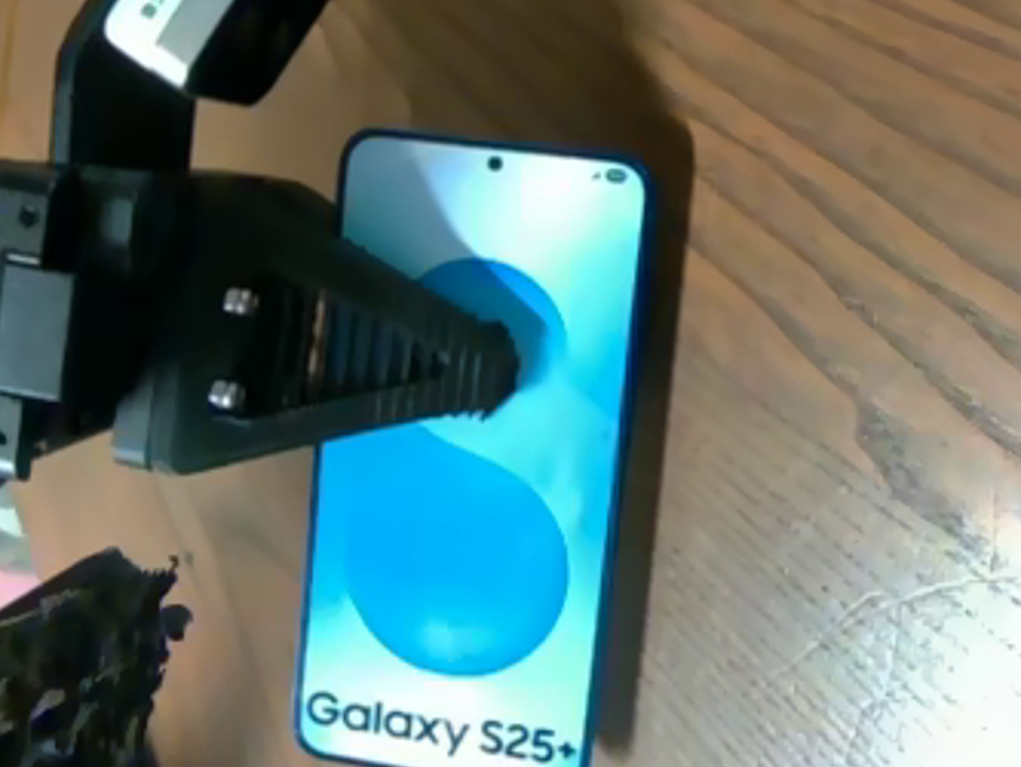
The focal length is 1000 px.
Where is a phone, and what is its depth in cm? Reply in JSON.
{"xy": [467, 501], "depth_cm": 23.8}
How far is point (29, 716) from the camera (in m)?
0.073
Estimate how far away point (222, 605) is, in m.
0.437
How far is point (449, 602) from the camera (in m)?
0.240
